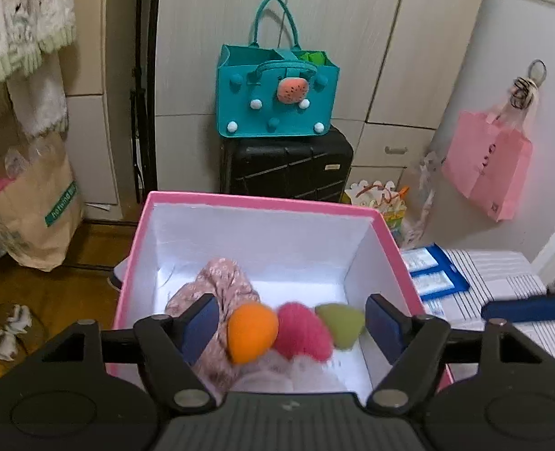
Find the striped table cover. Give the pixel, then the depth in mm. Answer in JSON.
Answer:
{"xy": [512, 286], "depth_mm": 402}

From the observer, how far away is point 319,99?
0.785 m

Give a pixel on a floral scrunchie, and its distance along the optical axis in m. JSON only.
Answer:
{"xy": [221, 282], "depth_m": 0.285}

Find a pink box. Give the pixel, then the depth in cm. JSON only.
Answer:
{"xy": [267, 202], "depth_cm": 27.6}

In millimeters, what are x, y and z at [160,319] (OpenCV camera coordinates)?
(-38, 31, 103)

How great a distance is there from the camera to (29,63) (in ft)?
1.889

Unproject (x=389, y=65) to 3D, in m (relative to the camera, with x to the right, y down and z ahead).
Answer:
(0.352, -0.509, 0.948)

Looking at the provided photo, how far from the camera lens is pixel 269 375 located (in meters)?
0.228

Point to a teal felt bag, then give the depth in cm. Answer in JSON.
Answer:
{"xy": [278, 96], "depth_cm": 71.9}

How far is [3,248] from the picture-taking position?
793mm

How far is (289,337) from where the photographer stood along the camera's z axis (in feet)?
0.840

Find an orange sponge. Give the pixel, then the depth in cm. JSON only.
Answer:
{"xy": [252, 334], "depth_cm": 24.0}

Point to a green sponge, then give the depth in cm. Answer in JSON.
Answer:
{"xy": [342, 322], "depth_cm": 28.7}

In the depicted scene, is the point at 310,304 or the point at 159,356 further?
the point at 310,304

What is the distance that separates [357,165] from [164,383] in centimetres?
122.0

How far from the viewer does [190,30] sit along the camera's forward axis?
746 mm

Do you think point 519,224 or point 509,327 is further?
point 519,224

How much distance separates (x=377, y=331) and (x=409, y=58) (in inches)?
42.47

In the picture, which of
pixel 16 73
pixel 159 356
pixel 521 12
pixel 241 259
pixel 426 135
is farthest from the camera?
pixel 426 135

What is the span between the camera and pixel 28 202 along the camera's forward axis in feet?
2.332

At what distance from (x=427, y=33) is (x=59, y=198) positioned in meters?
1.238

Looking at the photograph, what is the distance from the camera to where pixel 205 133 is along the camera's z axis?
972 millimetres

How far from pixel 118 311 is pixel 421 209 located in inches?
48.74
